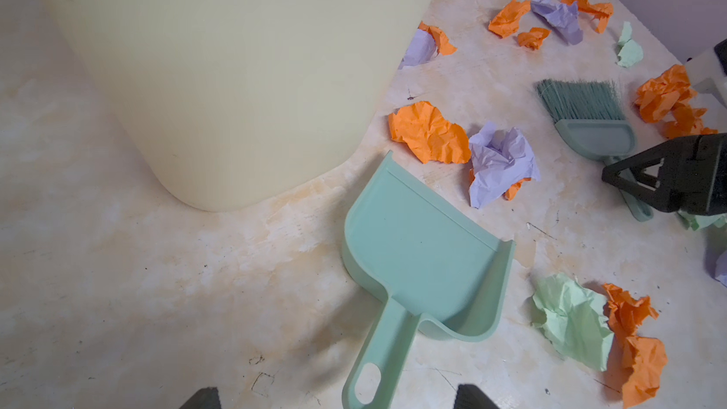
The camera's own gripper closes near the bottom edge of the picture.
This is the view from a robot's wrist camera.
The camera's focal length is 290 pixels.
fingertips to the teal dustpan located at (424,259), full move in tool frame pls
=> 8.3 cm right / 4.3 cm down / 16.2 cm forward
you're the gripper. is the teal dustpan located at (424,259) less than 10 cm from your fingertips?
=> no
